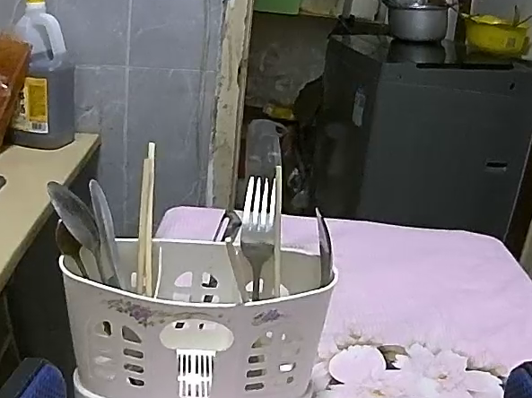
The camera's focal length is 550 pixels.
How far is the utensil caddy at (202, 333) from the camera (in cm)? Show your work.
Real size: about 17.3 cm
Endpoints: (72, 330), (319, 336)
Size in pixels = sqrt((319 - 72)^2 + (336 - 330)^2) = 247 px
Depth = focal length * real size / size in pixels = 550 * 17.3 / 247 = 38.5 cm
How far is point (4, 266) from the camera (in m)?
0.541
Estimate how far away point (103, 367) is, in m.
0.365
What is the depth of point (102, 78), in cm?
91.6
